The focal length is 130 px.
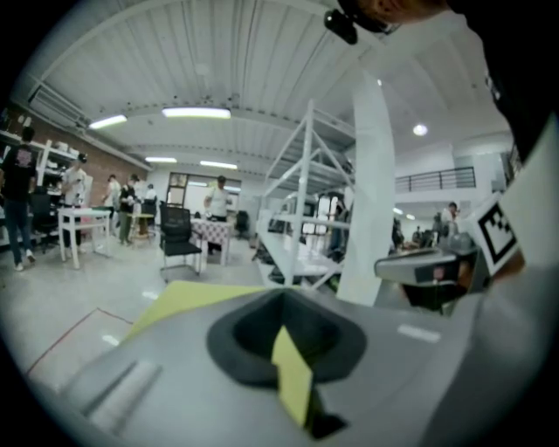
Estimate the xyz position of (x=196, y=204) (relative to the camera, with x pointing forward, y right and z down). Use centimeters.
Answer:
(432.3, -304.3, -71.0)

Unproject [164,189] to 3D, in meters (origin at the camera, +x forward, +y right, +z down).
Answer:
(3.854, -4.262, -1.298)

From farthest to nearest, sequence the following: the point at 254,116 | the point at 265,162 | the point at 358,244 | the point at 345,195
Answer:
the point at 345,195
the point at 265,162
the point at 254,116
the point at 358,244

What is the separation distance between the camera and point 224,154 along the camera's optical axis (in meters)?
3.547

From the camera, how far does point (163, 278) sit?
1.322 meters

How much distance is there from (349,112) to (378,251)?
2.203 meters

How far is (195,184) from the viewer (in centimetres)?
423.7

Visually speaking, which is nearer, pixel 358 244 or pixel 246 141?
pixel 358 244

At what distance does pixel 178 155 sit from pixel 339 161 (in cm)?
481.5

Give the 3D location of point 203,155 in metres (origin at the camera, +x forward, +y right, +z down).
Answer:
(3.434, -2.363, -2.098)

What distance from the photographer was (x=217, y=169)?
14.378ft

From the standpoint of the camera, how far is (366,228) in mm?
803

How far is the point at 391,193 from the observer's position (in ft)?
2.553

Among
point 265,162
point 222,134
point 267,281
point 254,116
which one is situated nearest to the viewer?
point 267,281

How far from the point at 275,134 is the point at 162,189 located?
446.7 centimetres

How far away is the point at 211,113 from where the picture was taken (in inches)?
59.88

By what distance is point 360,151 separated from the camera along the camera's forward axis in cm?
88.6

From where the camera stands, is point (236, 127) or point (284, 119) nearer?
point (284, 119)

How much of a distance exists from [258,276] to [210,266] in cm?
83.7

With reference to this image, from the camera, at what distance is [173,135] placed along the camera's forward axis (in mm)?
2498

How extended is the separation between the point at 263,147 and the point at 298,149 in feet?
7.508

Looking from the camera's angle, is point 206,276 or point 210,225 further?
point 210,225

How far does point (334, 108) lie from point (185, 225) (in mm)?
2946
